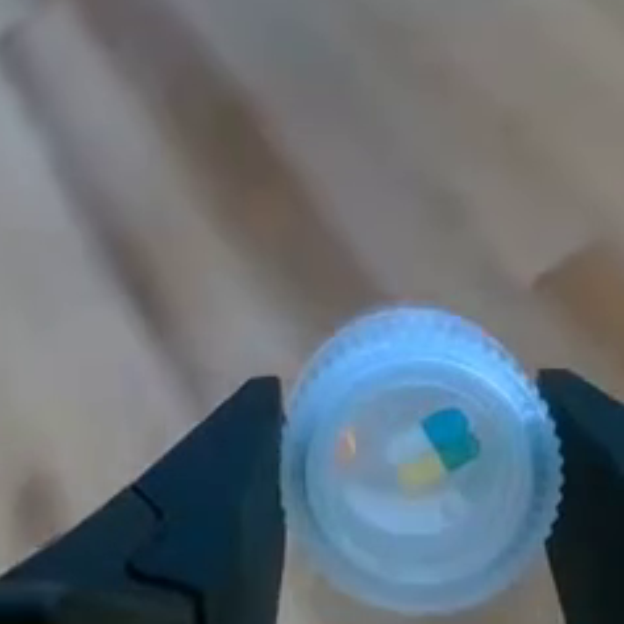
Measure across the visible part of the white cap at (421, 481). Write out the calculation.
Actual span ≈ 3.6 cm
Edge pixels: (421, 309), (421, 612)
Span in pixels = 612 - 309 = 303 px
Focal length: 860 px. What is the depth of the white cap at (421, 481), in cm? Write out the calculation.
Distance from the camera = focal length × actual span / span in pixels = 860 × 3.6 / 303 = 10.2 cm
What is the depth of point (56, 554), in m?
0.064
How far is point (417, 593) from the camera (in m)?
0.101
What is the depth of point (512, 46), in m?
0.362
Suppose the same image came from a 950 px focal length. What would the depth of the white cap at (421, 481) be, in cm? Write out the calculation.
Distance from the camera = focal length × actual span / span in pixels = 950 × 3.6 / 303 = 11.3 cm
